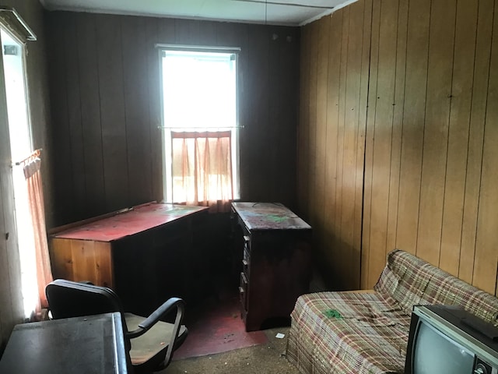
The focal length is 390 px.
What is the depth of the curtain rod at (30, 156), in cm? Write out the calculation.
Edge pixels: (13, 162), (41, 153)
Real size ≈ 17.0 cm
Size in pixels = √((41 − 13)² + (162 − 153)²) = 29 px
Depth = focal length × real size / size in pixels = 390 × 17.0 / 29 = 228.6 cm
